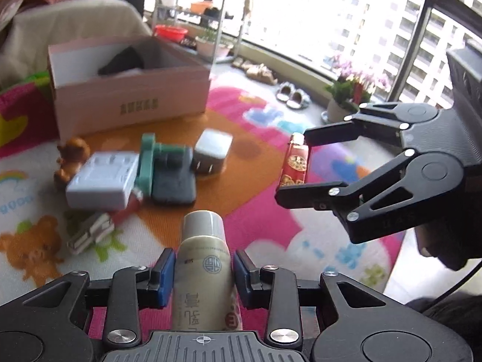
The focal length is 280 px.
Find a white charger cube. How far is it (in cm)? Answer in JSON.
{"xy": [211, 152], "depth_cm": 27.4}
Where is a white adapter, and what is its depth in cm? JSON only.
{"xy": [102, 185], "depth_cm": 19.6}
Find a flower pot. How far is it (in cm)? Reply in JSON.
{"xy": [346, 96], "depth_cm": 151.9}
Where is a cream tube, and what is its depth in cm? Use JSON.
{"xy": [203, 270], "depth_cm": 12.4}
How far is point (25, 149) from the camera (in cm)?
26.7
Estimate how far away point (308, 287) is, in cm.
9.1
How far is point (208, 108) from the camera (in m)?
0.39
